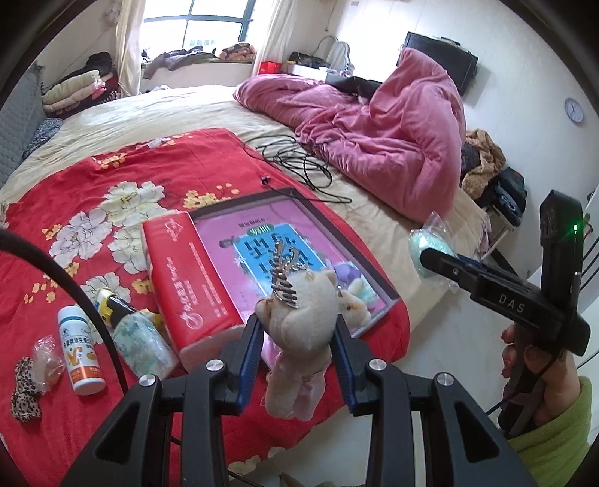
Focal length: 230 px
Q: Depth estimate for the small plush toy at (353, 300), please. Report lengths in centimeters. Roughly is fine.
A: 27 centimetres
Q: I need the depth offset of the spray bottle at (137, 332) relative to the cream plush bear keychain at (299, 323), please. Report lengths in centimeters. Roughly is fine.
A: 10 centimetres
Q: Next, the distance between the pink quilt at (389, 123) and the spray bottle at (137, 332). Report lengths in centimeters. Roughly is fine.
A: 73 centimetres
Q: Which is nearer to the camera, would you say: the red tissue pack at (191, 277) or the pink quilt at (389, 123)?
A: The red tissue pack
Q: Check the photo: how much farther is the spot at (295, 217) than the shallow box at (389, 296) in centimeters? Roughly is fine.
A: 9 centimetres
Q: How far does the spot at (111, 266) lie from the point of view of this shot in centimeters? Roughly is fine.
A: 27 centimetres
